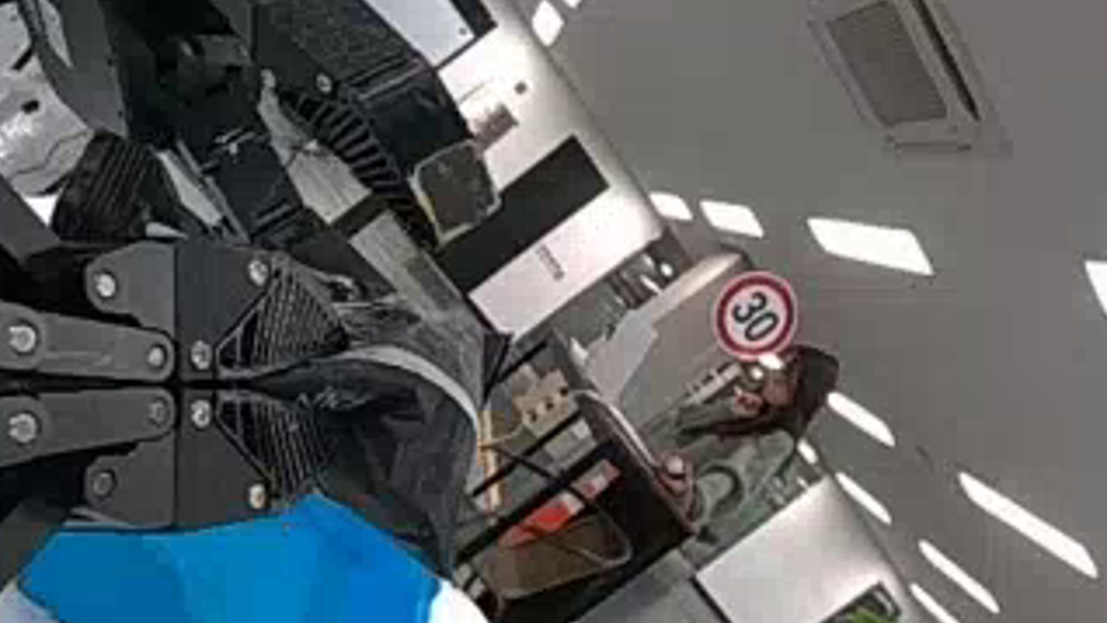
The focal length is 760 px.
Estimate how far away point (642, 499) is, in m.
1.922
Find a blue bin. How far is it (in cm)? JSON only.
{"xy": [259, 617], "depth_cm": 48.5}
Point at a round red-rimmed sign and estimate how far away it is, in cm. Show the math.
Position in the image: (757, 311)
Endpoints: (755, 273), (755, 356)
Size in pixels = 356 - 273 = 83 px
Physical size ≈ 42.4 cm
Depth = focal length × physical size / size in pixels = 760 × 42.4 / 83 = 388.2 cm
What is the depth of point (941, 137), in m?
3.057
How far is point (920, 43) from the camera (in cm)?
282.1
